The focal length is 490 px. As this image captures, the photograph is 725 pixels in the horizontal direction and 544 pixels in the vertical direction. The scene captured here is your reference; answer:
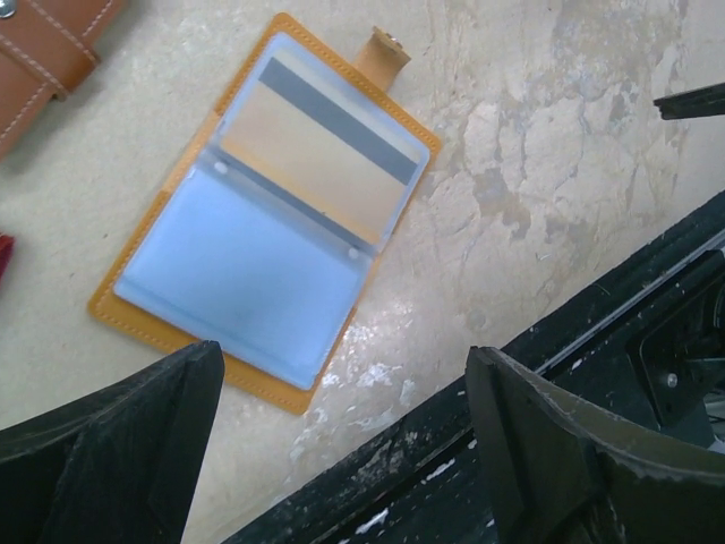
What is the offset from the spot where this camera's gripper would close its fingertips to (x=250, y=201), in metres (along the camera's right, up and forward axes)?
(-0.043, 0.056, 0.067)

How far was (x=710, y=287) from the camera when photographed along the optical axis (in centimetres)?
35.2

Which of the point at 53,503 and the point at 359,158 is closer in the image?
the point at 53,503

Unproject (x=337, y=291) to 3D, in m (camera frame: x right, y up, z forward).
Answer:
(-0.012, -0.009, 0.232)

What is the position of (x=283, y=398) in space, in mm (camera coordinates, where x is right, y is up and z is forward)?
(-36, -58, 224)

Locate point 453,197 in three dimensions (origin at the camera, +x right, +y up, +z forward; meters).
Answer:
(0.051, 0.041, 0.272)

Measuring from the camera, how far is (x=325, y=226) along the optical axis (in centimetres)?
23.0

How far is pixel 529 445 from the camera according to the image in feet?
0.31

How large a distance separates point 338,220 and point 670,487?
0.630 feet

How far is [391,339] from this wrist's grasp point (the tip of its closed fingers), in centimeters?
10.9

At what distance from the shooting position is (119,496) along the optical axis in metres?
0.09

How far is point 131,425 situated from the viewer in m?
0.09

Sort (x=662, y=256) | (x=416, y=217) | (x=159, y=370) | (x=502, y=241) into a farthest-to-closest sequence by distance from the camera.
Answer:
1. (x=662, y=256)
2. (x=502, y=241)
3. (x=416, y=217)
4. (x=159, y=370)

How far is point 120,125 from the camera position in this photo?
0.20m

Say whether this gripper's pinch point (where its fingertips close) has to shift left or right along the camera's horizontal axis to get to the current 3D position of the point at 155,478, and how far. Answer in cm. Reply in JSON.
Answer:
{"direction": "left", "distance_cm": 3.8}

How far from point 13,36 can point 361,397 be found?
0.667 feet

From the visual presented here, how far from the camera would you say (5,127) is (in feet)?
0.55

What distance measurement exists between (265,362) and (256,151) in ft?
0.30

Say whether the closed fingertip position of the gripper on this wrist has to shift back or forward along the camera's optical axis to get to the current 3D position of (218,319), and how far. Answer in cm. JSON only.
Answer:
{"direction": "forward", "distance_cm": 6.1}

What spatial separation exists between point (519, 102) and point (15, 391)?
0.29 meters

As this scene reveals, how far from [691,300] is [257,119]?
1.057ft

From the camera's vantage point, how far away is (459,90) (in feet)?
0.90

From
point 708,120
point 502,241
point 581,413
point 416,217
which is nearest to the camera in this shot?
point 581,413

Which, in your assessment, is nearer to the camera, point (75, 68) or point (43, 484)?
point (43, 484)

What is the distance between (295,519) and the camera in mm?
233

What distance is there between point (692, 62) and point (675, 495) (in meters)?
0.42

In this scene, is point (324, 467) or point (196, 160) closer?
point (196, 160)
